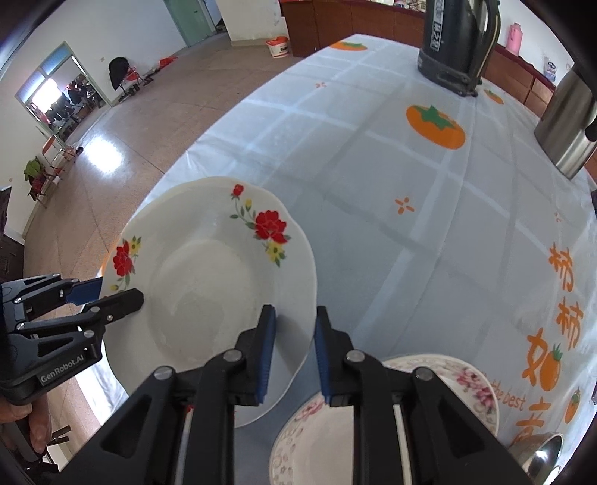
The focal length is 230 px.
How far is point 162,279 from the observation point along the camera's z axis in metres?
0.161

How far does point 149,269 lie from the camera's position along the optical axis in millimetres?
163

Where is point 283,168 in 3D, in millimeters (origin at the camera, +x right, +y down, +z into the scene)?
(-9, -91, 229)

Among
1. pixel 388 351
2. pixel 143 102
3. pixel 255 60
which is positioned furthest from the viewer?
pixel 143 102

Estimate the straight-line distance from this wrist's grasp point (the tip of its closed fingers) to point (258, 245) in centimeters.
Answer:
5.0

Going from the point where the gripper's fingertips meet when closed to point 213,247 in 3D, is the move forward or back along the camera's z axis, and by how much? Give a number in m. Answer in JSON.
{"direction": "forward", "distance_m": 0.032}

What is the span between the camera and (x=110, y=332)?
130 millimetres

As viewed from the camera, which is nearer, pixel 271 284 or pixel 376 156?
pixel 271 284

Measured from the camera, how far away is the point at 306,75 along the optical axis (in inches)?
11.80

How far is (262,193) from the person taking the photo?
138 millimetres

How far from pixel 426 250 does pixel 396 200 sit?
0.180ft

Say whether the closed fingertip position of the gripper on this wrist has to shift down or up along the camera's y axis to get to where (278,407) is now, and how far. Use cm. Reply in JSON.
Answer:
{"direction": "down", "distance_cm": 8.4}

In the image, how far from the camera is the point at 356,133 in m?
0.231

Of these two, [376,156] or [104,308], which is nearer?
[104,308]

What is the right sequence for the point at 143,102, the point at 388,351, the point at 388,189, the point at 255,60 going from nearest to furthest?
the point at 388,351, the point at 388,189, the point at 255,60, the point at 143,102

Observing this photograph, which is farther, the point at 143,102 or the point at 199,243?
the point at 143,102

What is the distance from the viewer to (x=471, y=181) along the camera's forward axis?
7.35 inches

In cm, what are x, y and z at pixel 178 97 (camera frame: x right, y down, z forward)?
(-136.6, -189.2, 200.7)

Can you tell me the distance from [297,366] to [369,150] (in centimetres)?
22.1

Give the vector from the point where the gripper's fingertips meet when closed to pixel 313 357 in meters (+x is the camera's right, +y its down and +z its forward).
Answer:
(0.015, 0.042, 0.033)

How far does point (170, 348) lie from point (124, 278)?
0.072 meters

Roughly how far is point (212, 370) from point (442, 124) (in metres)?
0.351

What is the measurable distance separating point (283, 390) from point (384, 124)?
28.8 centimetres

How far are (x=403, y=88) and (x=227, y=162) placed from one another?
29.6 centimetres

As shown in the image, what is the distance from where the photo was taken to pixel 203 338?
5.58 inches

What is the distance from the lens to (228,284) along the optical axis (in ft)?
0.497

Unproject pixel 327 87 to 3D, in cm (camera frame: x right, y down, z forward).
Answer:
(5.3, -25.5, 27.6)
